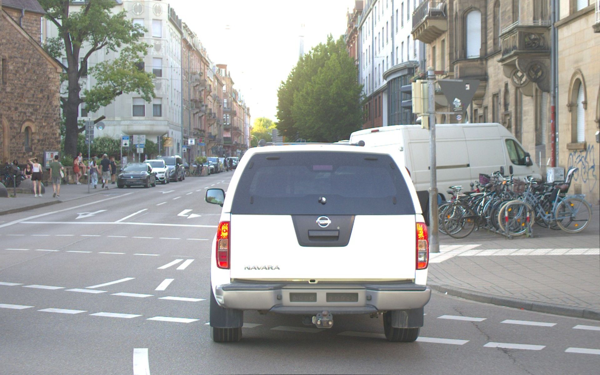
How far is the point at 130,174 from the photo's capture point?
61.6 metres

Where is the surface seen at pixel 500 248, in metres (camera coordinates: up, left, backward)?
(-1.12, -3.53, -18.66)

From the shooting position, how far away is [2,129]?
5693 cm

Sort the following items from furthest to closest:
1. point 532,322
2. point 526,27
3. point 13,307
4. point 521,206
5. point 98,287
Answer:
point 526,27 > point 521,206 > point 98,287 > point 13,307 > point 532,322

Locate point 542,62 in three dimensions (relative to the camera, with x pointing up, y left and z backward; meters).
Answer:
(3.82, -7.71, -33.84)

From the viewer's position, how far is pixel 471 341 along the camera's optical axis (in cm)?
970

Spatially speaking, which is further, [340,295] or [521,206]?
[521,206]

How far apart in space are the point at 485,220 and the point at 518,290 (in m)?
8.57

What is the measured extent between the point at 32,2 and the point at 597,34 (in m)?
44.5

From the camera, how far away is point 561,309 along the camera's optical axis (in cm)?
1178

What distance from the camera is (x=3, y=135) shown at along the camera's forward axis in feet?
187

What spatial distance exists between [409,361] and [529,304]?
4005 millimetres

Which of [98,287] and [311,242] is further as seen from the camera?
[98,287]

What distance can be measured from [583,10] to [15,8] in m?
42.4

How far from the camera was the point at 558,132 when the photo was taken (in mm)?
34111

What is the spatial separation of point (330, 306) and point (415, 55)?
66.4 meters

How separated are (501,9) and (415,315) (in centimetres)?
3632

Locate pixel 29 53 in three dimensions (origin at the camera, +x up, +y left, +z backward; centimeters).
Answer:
(730, 1520, -6064)

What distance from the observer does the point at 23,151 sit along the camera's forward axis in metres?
60.2

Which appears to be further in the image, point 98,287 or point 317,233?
point 98,287

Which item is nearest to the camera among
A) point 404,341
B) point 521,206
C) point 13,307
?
point 404,341

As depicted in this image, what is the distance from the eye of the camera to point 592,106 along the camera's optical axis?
30839 mm

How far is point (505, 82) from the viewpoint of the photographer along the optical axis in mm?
42345
